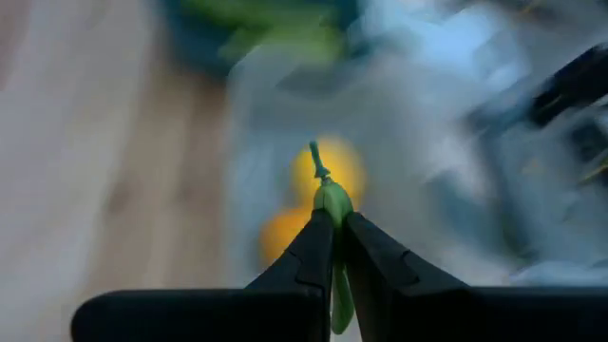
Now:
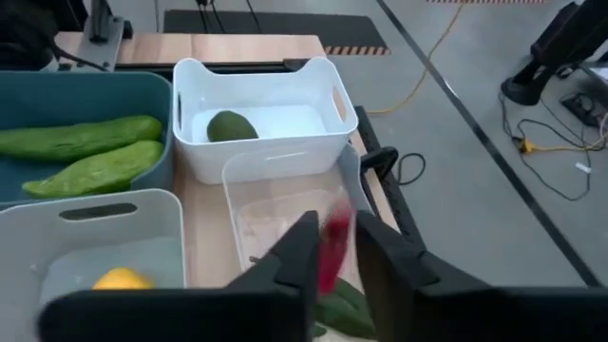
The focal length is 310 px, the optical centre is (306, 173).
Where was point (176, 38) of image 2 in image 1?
out of view
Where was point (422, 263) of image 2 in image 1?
on the gripper
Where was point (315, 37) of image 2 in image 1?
out of view
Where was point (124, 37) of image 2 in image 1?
out of view
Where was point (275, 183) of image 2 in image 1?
[415, 108]
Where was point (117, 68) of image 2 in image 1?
out of view
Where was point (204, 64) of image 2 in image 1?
out of view
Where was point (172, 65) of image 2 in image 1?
out of view
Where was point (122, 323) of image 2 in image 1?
on the gripper
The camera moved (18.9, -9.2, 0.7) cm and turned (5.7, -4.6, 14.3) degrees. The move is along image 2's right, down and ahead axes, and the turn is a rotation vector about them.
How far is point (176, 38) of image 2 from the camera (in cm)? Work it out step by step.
Match in image 1: out of view, so can't triangulate
Depth ≈ 51.7 cm
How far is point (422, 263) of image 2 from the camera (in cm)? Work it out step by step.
Match in image 1: it moves with the camera, so can't triangulate
Depth ≈ 6.7 cm
